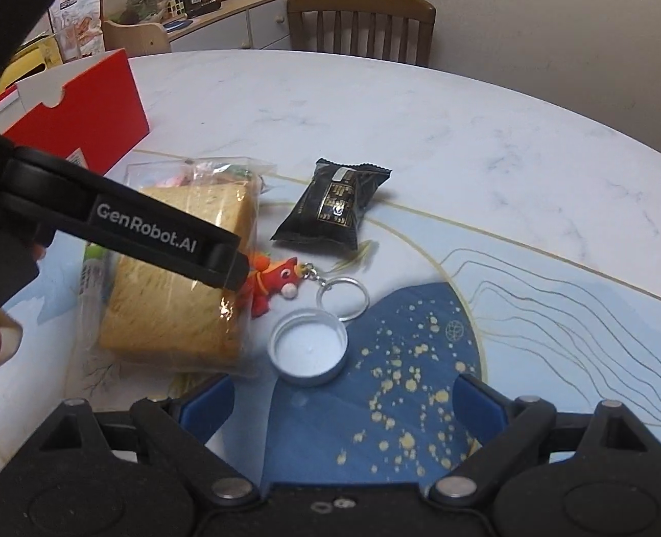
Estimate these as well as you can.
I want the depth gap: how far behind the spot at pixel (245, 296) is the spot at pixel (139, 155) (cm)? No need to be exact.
15 cm
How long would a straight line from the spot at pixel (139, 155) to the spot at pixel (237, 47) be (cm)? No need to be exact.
68 cm
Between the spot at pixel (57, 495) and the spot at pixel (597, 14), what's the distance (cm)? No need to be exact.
124 cm
